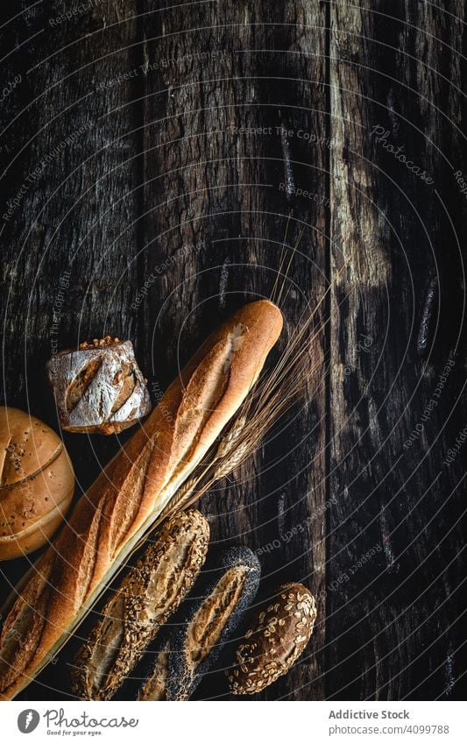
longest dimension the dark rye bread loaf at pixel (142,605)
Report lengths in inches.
8.3 in

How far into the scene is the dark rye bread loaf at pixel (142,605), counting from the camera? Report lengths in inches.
26.1 in

